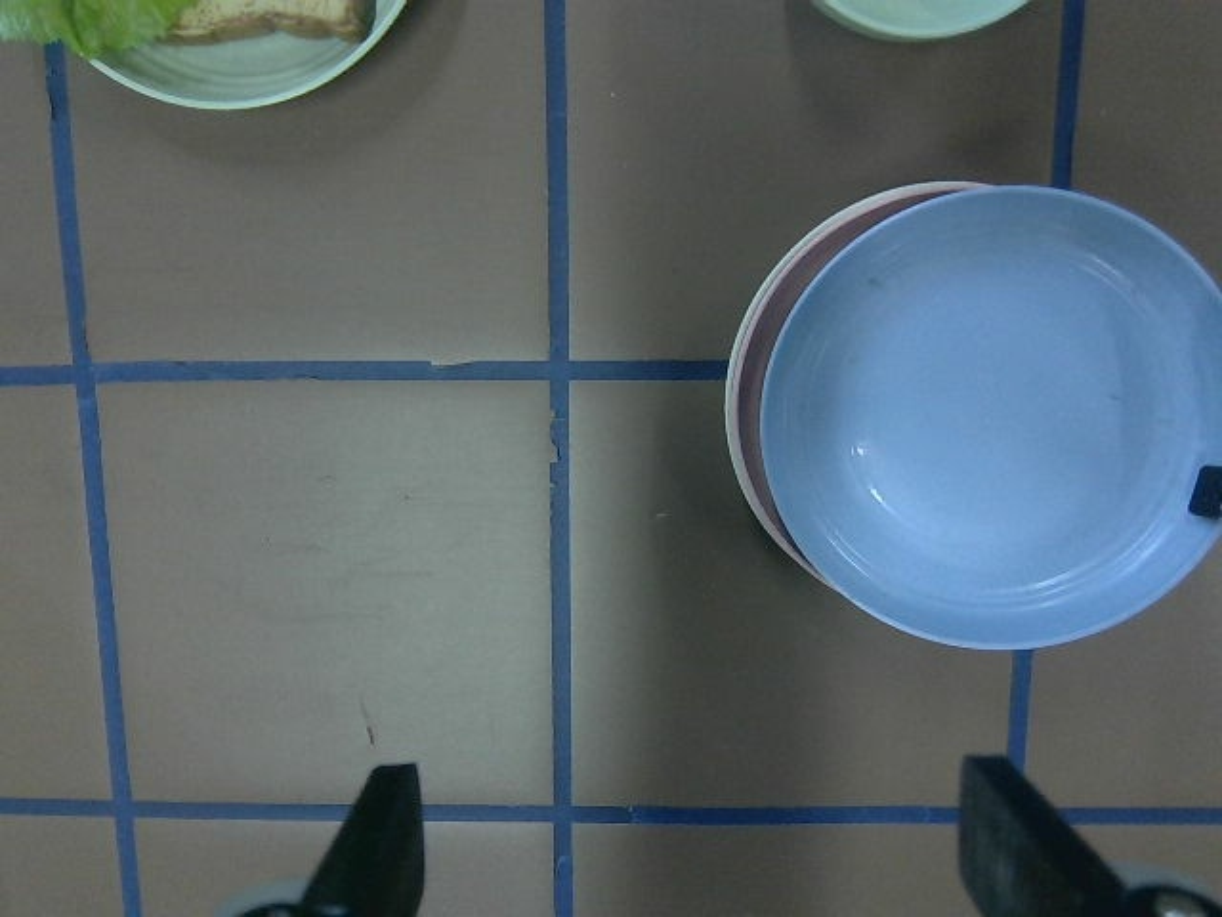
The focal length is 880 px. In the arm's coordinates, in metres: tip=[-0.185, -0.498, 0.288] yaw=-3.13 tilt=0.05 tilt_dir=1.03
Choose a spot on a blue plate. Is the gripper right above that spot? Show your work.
Blue plate: at (990, 428)
Going straight down, the gripper lands at: (655, 488)
Gap right in the picture ≈ 0.154 m
Gap up in the picture ≈ 0.034 m
Picture right, in the arm's axes = (cos(yaw), sin(yaw)) = (cos(-3.13), sin(-3.13)) = (-1.000, -0.012)
Picture up, in the arm's axes = (-sin(yaw), cos(yaw)) = (0.012, -1.000)
Move = gap right × picture right + gap up × picture up = 0.154 × (-1.000, -0.012) + 0.034 × (0.012, -1.000) = (-0.154, -0.036) m
New position = tip + move = (-0.185, -0.498) + (-0.154, -0.036) = (-0.339, -0.534) m
Distance to move = √((-0.154)² + (-0.036)²) = 0.158 m
Lined up (within 0.02 m)? 0.158 ≥ 0.02, so no
